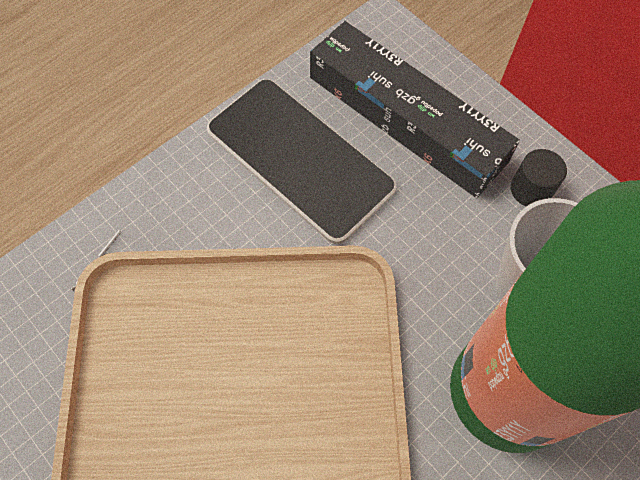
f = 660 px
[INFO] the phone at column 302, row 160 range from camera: 22 inches
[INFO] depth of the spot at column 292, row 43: 64 inches
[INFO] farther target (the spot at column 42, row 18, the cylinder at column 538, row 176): the spot at column 42, row 18
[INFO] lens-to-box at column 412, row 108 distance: 21 inches
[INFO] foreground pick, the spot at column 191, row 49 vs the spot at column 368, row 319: the spot at column 368, row 319
